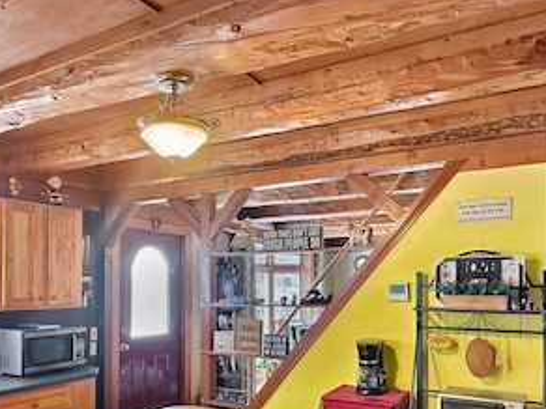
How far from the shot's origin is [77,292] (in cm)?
403

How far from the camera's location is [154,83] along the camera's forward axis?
6.93ft

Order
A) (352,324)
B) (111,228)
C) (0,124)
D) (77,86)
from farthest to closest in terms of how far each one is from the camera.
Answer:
(111,228)
(352,324)
(0,124)
(77,86)

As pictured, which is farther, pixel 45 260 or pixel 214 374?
pixel 214 374

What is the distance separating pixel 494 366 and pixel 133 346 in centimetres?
347

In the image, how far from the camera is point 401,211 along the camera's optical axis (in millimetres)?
4094

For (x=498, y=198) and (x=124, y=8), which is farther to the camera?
(x=498, y=198)

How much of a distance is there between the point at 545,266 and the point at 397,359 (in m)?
0.99

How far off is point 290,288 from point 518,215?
6.24m

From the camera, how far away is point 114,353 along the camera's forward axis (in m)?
4.59

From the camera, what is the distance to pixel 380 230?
26.9 feet

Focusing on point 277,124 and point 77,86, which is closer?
point 77,86

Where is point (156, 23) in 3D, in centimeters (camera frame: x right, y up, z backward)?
(-40, 60, -181)

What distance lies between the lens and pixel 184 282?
5729mm

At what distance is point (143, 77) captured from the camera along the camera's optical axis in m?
2.06

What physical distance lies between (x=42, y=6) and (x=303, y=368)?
2.71m

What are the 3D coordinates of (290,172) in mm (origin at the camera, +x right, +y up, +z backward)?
(112, 206, -3720)

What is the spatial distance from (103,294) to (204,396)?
1600 millimetres

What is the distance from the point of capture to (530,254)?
290 centimetres

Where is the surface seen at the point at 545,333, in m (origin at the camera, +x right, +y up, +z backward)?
(1.37, -0.66, -2.68)

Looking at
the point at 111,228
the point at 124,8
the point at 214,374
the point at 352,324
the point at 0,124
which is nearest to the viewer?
the point at 124,8

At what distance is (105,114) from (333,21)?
5.81 feet

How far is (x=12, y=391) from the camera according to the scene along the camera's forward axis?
3130mm
